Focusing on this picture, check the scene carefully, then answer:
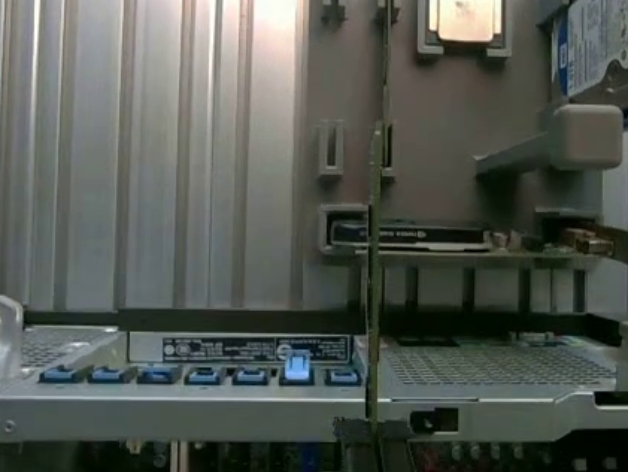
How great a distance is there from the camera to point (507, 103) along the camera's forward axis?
1.310 feet

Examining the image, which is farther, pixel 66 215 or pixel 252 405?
pixel 66 215

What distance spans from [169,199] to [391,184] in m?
0.151

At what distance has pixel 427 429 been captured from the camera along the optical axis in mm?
236

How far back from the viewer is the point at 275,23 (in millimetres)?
405

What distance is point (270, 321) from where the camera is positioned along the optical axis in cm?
38.9

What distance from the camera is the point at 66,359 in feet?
0.996

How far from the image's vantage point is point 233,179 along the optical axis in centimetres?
40.3

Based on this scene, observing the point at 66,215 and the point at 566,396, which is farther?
the point at 66,215

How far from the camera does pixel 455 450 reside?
380 millimetres

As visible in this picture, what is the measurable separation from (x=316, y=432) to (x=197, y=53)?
0.277m

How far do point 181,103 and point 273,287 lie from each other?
0.460 feet

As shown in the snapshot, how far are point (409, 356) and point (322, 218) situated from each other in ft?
0.320

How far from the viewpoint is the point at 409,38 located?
15.63 inches

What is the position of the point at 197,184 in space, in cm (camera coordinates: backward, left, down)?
(-40.3, 7.9, -3.5)

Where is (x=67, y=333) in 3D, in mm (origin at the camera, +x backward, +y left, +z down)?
(-374, 153, 61)

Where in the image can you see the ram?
(375, 229)

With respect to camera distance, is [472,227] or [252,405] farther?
[472,227]
